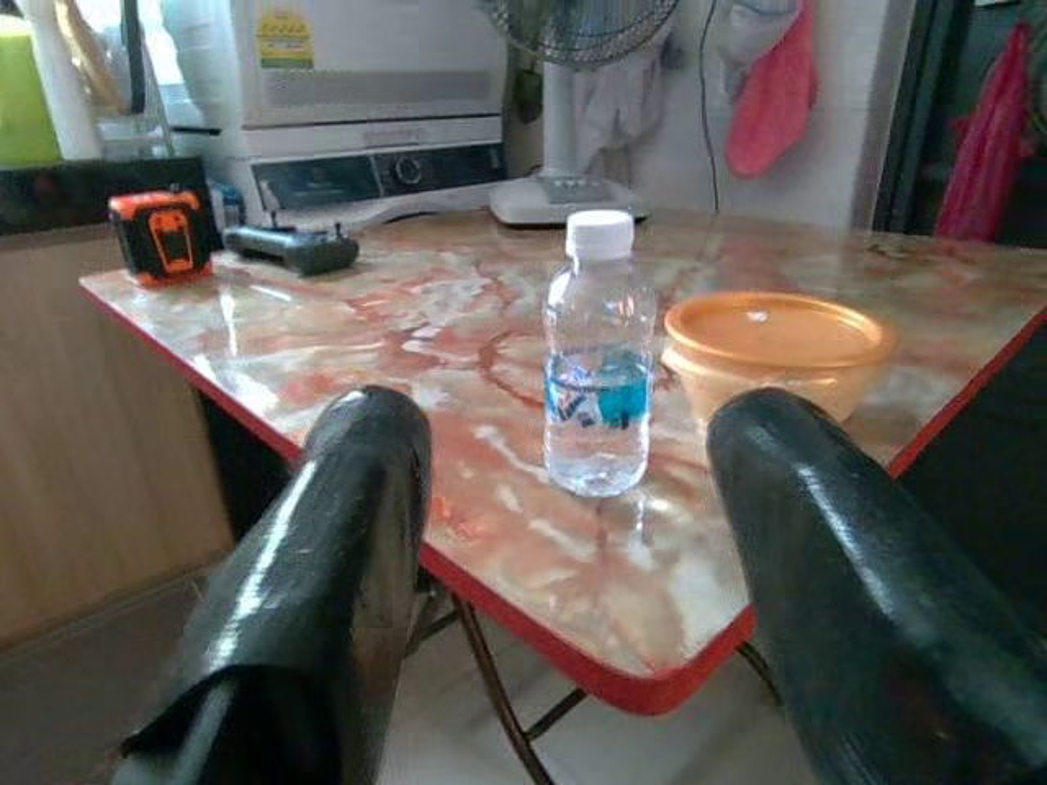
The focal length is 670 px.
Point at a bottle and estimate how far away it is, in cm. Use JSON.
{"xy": [596, 352], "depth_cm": 30.9}
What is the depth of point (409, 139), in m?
1.285
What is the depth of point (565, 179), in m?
1.053
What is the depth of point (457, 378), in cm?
48.1
